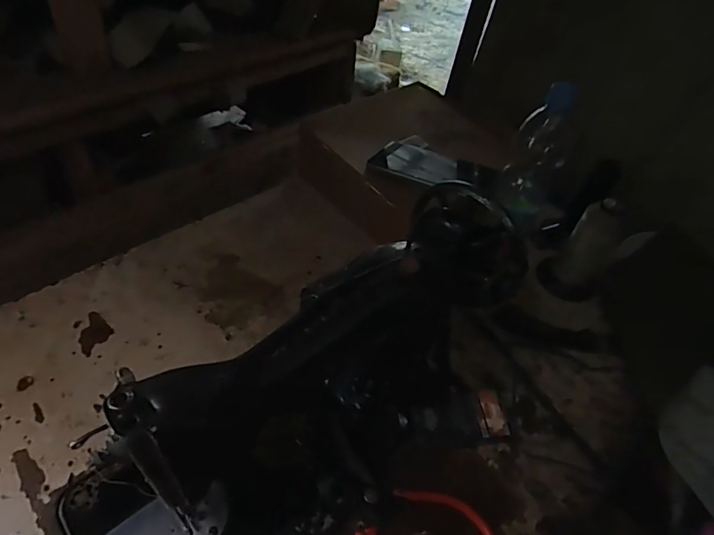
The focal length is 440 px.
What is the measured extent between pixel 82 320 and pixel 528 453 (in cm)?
50.9

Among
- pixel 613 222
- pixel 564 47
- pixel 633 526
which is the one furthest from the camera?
pixel 564 47

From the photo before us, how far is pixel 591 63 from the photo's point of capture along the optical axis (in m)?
0.713

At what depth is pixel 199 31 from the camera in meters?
0.678

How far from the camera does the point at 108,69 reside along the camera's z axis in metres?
0.573

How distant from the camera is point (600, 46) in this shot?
0.700m

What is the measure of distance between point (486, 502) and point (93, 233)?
627 mm

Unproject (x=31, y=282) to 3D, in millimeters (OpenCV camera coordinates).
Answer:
(-454, 21, 620)

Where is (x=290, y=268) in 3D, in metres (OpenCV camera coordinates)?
(-0.087, 0.001, 0.586)

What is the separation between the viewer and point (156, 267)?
0.568m

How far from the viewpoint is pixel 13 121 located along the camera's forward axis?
20.37 inches

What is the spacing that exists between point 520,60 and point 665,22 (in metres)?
0.230

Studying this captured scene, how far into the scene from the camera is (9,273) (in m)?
0.593

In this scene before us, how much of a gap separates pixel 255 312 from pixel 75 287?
0.731ft

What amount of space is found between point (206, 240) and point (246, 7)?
1.335 feet

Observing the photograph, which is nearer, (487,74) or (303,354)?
(303,354)

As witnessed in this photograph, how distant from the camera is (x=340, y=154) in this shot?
2.023 feet

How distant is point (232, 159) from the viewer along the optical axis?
76.5 centimetres

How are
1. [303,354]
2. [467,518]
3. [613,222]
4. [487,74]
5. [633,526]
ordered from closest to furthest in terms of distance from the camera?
[303,354] < [467,518] < [633,526] < [613,222] < [487,74]

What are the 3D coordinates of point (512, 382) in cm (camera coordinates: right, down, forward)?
(16.4, 12.1, 46.7)

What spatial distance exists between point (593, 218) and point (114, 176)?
649 mm

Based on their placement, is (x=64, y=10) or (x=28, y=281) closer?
(x=64, y=10)

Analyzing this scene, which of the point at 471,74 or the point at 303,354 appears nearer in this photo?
the point at 303,354
